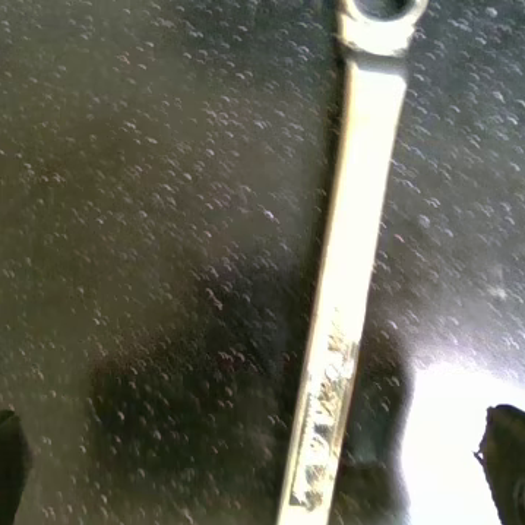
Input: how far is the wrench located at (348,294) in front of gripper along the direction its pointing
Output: Something like 1.3 in.
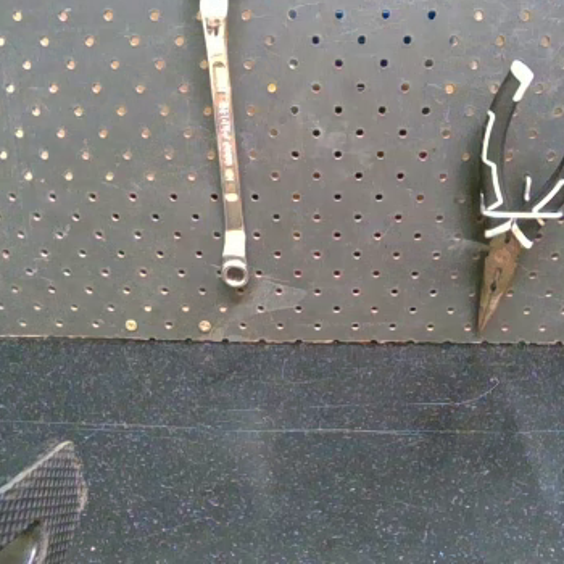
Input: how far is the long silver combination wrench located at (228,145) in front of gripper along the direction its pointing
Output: Something like 9.2 in.
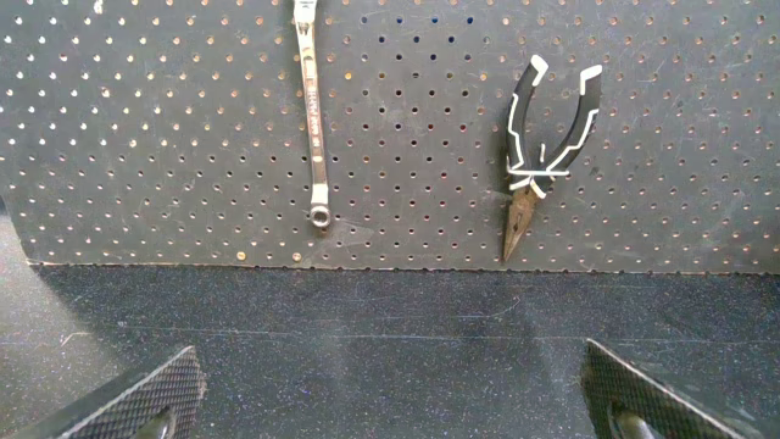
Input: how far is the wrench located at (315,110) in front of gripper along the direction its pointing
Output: Something like 9.2 in.
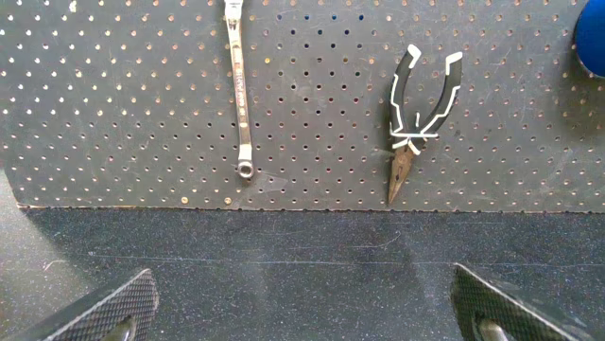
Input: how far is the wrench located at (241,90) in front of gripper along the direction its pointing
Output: Something like 9.2 in.
